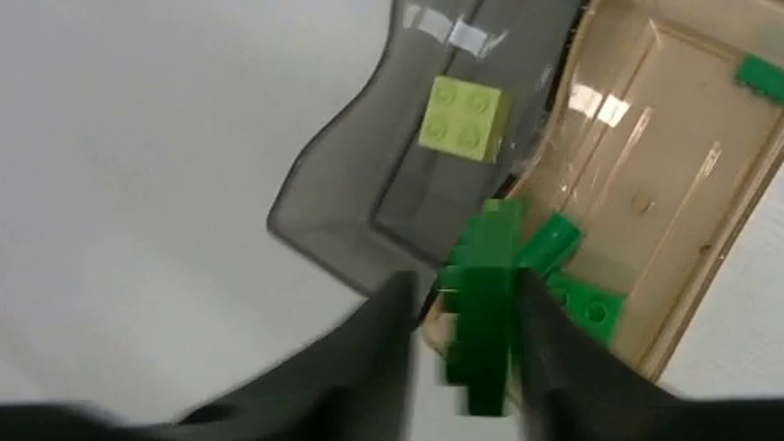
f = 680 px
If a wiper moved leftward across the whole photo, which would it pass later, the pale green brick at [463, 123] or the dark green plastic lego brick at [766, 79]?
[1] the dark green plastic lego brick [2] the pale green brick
[2] the pale green brick

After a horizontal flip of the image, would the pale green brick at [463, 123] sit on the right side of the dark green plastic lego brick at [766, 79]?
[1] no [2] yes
[2] yes

